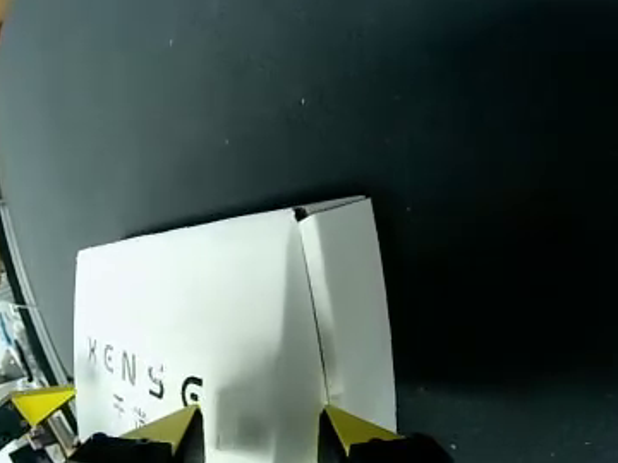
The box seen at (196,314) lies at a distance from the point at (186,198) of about 8.2 centimeters.
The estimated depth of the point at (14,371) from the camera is 120.6 centimeters.
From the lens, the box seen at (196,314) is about 12.9 centimeters away.
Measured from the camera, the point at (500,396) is 11.3 centimeters away.
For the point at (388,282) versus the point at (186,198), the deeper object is the point at (186,198).
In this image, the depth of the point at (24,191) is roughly 42.9 centimeters.
